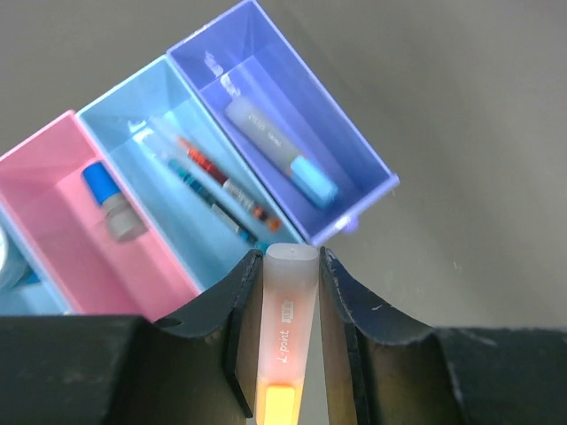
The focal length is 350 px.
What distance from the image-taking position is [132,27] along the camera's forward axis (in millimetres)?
313

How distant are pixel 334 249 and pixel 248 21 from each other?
19.6 cm

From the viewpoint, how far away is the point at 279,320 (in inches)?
5.90

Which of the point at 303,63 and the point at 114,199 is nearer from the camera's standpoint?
the point at 303,63

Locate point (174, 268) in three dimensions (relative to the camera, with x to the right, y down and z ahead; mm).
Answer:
(-98, 48, 296)

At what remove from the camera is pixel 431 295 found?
303 mm

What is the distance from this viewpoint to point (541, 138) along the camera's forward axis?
0.313 m

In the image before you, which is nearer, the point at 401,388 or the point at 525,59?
the point at 401,388

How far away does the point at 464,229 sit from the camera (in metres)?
0.307

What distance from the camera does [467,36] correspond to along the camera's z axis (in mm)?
318

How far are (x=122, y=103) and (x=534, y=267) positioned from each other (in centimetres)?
36.9

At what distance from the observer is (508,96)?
31.5cm

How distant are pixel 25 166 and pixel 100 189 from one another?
0.169 feet

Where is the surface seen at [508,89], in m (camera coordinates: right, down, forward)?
(0.203, -0.114, 0.315)

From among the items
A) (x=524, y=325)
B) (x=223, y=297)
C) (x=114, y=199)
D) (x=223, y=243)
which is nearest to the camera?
(x=524, y=325)

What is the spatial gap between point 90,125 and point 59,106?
0.094 m

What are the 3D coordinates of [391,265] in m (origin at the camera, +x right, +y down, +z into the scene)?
(0.091, 0.046, 0.304)

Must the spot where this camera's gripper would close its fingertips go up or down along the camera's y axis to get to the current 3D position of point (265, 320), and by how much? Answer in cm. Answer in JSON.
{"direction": "down", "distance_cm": 2.7}

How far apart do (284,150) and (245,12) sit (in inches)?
4.18

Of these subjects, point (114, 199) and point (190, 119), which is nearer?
point (114, 199)

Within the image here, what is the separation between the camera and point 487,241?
1.005 ft

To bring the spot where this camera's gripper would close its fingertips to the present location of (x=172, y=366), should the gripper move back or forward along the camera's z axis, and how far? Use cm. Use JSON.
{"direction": "back", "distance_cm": 10.5}

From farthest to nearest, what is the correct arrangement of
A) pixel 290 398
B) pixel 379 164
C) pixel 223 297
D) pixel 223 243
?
pixel 223 243, pixel 379 164, pixel 290 398, pixel 223 297

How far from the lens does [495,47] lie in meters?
0.318

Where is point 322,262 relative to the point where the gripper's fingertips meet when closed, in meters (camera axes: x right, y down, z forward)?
(0.011, -0.001, -0.024)

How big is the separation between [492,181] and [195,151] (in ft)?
0.870

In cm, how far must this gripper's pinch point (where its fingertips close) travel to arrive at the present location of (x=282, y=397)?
7.5
